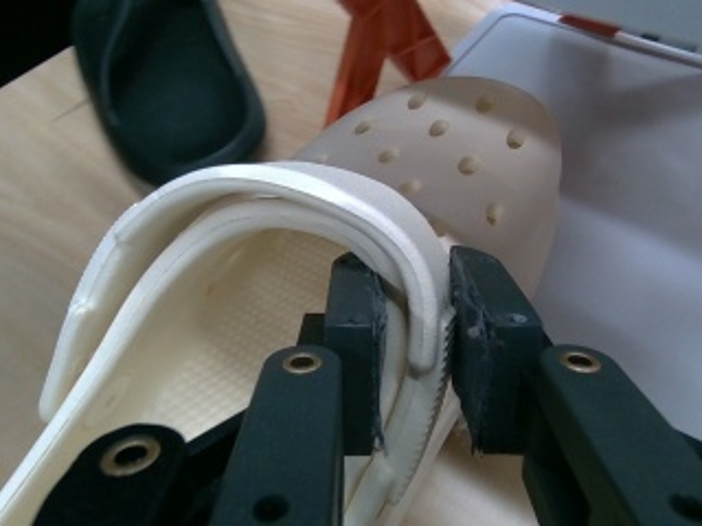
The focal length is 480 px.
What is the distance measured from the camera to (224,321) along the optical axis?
0.462ft

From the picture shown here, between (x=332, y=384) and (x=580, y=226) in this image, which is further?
(x=580, y=226)

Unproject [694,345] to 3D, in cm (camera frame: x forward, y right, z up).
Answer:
(19.2, 14.4, -3.5)

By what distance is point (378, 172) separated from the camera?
15.4 centimetres

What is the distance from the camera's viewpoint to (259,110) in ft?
0.942

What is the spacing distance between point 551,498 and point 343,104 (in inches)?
8.01

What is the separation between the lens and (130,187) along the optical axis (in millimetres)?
294

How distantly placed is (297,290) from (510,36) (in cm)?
27.8

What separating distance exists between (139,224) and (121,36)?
27.5cm

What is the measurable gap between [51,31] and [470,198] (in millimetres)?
425

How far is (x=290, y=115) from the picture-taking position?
316 millimetres

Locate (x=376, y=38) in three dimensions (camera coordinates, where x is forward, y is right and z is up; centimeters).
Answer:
(23.3, 1.3, 11.0)

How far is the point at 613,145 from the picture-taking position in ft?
0.849

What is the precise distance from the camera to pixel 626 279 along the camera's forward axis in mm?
213

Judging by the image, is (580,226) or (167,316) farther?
(580,226)

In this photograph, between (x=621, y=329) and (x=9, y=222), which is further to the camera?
(x=9, y=222)

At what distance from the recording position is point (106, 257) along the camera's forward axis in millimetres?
115

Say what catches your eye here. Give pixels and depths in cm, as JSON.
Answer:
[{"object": "cream clog", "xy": [459, 154], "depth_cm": 15.4}, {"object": "black shoe", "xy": [167, 75], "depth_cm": 30.8}]
